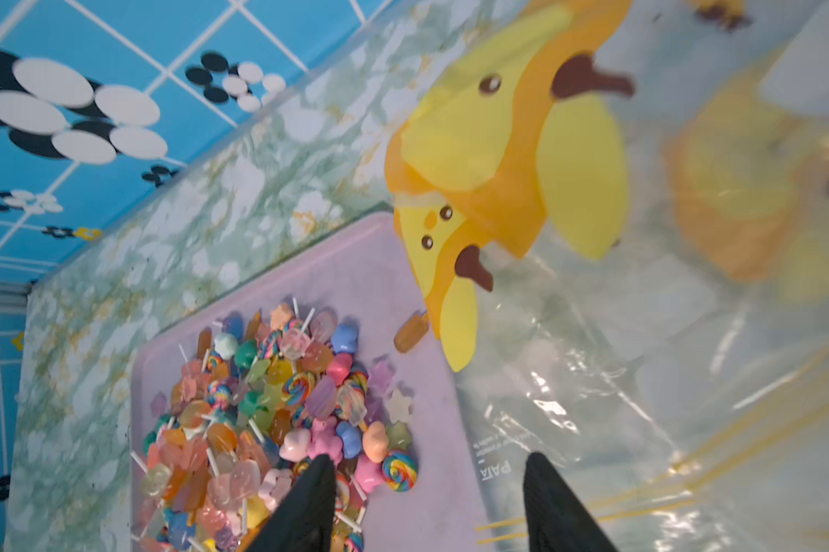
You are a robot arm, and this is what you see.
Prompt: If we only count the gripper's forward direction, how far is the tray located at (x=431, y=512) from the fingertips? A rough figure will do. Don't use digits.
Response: Eight centimetres.

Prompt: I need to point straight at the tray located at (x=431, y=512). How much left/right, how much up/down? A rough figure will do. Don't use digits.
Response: Right by one centimetre / down by fifteen centimetres.

